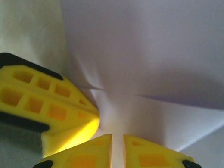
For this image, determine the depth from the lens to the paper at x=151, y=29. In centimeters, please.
8.0 centimeters.
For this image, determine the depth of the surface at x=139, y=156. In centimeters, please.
6.9 centimeters.
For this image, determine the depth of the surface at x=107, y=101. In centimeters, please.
10.8 centimeters.
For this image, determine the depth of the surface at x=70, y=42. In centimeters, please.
12.2 centimeters.
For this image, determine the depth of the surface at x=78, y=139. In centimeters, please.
9.9 centimeters.
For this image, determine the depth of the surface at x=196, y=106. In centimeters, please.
7.3 centimeters.
